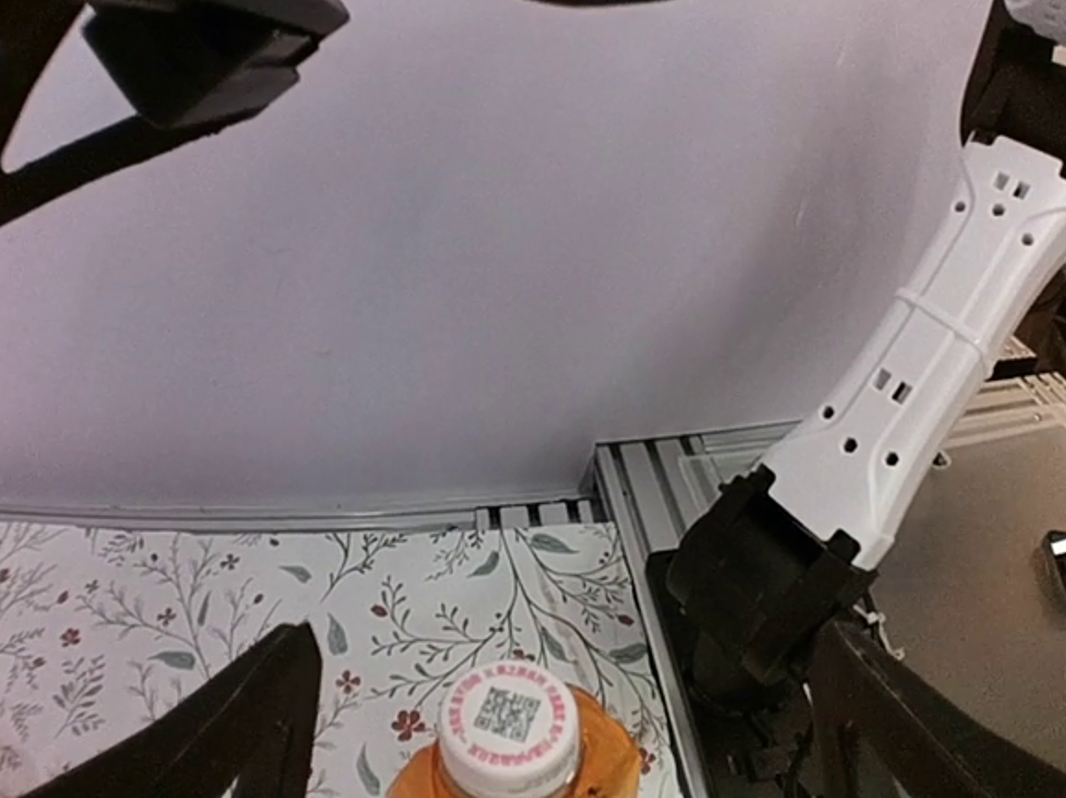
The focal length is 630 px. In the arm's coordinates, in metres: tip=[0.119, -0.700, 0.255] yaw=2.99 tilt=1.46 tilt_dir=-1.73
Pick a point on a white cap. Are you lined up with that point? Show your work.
White cap: at (508, 725)
Where the gripper would land if it went straight down: (559, 737)
Offset right in the image: about -0.010 m
Offset up in the image: about 0.002 m
Image right, in the arm's axes = (cos(yaw), sin(yaw)) = (cos(2.99), sin(2.99)) = (-0.989, 0.151)
Image up, in the arm's axes = (-sin(yaw), cos(yaw)) = (-0.151, -0.989)
Move = offset right * image right + offset up * image up = -0.010 * (-0.989, 0.151) + 0.002 * (-0.151, -0.989) = (0.010, -0.003) m
New position = tip + move = (0.119, -0.700) + (0.010, -0.003) = (0.129, -0.703) m
Length of the move = sqrt(0.010^2 + (-0.003)^2) = 0.010 m
Lined up (within 0.02 m)? 0.010 < 0.02, so yes
